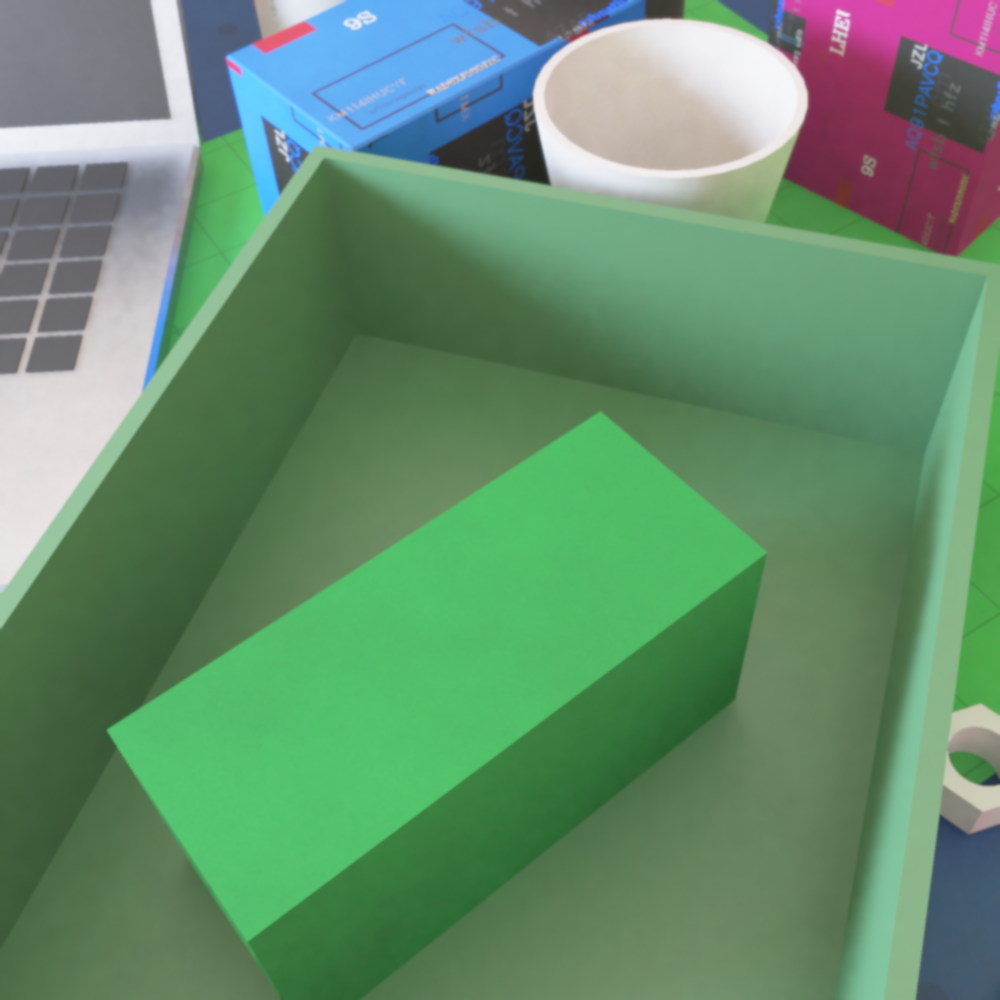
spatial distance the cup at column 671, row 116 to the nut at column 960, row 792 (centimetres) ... 24
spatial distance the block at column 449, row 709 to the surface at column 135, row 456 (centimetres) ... 11
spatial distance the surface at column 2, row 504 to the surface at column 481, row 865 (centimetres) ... 19
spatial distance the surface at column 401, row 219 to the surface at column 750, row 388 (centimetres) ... 12
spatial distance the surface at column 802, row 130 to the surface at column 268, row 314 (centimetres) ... 22
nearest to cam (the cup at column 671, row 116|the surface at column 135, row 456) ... surface at column 135, row 456
